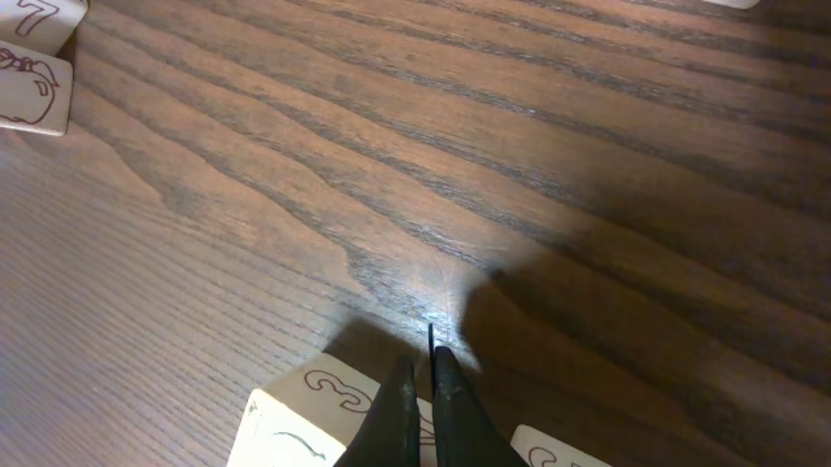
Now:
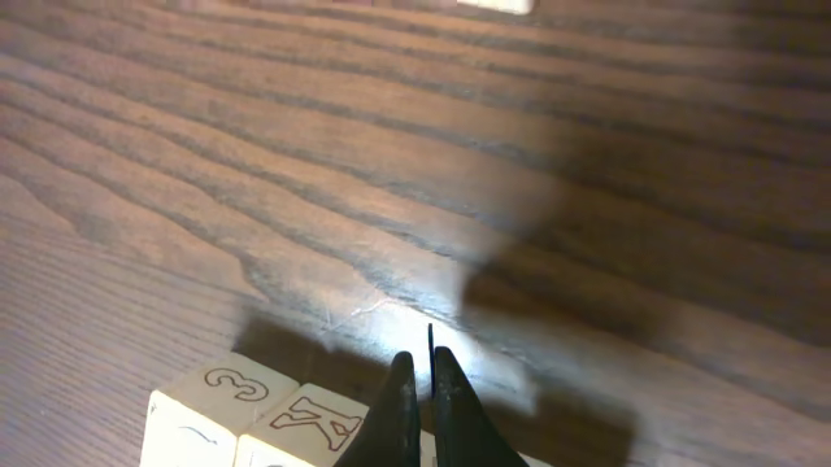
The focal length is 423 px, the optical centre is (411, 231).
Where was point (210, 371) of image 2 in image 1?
[308, 373]
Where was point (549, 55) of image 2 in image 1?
[769, 56]
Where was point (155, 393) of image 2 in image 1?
[256, 392]
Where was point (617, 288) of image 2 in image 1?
[827, 335]
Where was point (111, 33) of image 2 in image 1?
out of view
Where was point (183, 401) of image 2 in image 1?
[288, 404]
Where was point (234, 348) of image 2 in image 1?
[326, 348]
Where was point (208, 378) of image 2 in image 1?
[308, 380]
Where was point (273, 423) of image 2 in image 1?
hidden
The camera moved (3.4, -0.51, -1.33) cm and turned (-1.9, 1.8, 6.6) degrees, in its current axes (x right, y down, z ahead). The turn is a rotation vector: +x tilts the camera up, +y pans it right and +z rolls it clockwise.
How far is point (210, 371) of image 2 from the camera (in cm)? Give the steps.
Same point in image 1: (308, 373)
Lens distortion: small
With the camera's turn undone = (308, 373) rotated by (1.9, -1.8, -6.6) degrees = (311, 370)
Parallax in x = 311 − 210 = 101 px
Pixels from centre = 311 − 411 = -100 px
Depth = (focal length × move right − pixels from centre × move ahead) / parallax = (423 × 3.4 − (-100) × (-1.33)) / 101 = (1438.2 − 133) / 101 = 1305.2 / 101 = 12.9 cm
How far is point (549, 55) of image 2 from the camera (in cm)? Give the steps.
Same point in image 1: (769, 56)
Lens distortion: small
With the camera's turn undone = (769, 56) rotated by (1.9, -1.8, -6.6) degrees = (729, 5)
Parallax in x = 729 − 549 = 180 px
Pixels from centre = 729 − 411 = 318 px
Depth = (focal length × move right − pixels from centre × move ahead) / parallax = (423 × 3.4 − 318 × (-1.33)) / 180 = (1438.2 − (-422.94)) / 180 = 1861.14 / 180 = 10.3 cm
